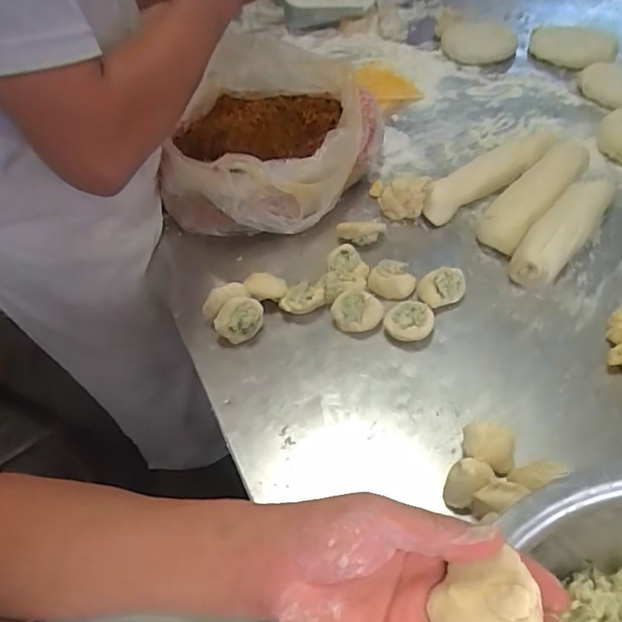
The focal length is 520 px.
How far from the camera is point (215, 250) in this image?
69.8cm

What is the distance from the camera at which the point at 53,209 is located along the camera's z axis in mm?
539

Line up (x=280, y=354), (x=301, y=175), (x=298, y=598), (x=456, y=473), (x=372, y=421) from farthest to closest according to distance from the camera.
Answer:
(x=301, y=175) > (x=280, y=354) > (x=372, y=421) > (x=456, y=473) > (x=298, y=598)

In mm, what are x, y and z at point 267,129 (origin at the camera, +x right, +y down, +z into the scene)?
(-69, -286, 815)

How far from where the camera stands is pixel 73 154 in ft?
1.45

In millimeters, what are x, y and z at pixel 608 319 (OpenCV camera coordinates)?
(311, 9, 541)

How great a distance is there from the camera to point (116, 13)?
54.4 centimetres

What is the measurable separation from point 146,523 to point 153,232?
0.42 meters

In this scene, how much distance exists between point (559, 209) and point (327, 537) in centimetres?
49.9

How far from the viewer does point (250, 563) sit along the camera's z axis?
0.921ft

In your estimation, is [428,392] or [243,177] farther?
[243,177]

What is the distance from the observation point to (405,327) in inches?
21.76

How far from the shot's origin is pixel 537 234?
58.8 centimetres

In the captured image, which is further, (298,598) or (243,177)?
(243,177)

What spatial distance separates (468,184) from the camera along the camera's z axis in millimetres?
681

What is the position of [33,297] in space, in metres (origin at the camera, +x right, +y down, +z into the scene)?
(-0.327, -0.016, 0.611)

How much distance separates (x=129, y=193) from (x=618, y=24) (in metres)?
0.95

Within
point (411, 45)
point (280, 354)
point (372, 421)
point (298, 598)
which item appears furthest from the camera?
point (411, 45)

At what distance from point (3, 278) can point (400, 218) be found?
0.49 m

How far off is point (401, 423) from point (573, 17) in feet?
3.06

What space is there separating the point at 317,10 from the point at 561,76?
48.6 centimetres

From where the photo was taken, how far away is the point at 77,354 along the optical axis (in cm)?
68.7

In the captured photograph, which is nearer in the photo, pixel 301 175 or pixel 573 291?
pixel 573 291
